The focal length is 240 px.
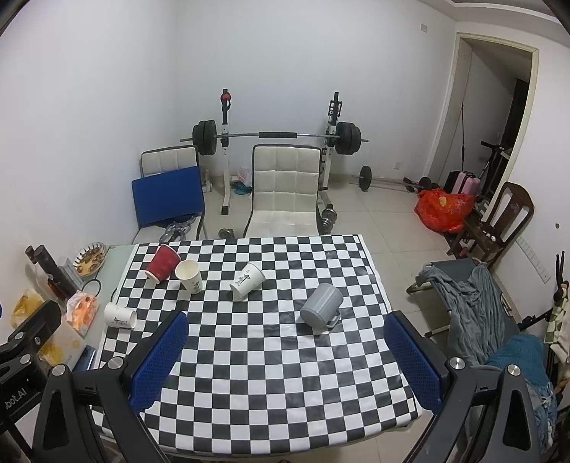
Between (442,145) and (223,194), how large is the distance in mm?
2724

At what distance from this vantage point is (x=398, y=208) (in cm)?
237.6

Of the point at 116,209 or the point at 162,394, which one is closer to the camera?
the point at 162,394

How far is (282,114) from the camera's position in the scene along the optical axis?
212.6 centimetres

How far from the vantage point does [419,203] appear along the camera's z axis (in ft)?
7.62

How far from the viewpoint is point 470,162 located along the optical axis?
2.54 metres

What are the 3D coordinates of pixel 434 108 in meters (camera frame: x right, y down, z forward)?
(1.753, -1.488, 2.114)

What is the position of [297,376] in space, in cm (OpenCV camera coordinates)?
(3.1, 34.6, 49.1)

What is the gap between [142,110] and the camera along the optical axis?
1.21 meters

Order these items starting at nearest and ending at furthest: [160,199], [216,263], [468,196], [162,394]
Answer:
[162,394], [216,263], [160,199], [468,196]

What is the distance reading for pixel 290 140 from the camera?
2209 millimetres

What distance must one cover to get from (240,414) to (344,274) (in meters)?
0.52

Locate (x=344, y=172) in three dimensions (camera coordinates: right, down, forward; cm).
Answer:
(68.6, -69.3, 264.8)

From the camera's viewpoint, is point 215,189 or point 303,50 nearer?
point 303,50

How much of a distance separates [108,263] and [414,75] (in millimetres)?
2982

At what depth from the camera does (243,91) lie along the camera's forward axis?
6.300 feet

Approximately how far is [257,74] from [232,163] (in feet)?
3.15

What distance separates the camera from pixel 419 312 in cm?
140.6

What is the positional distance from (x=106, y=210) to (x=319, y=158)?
3.869 feet

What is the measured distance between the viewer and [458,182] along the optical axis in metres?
2.23

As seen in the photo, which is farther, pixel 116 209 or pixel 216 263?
pixel 116 209

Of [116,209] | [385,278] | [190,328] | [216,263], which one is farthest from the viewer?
[385,278]

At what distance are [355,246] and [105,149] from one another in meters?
1.25
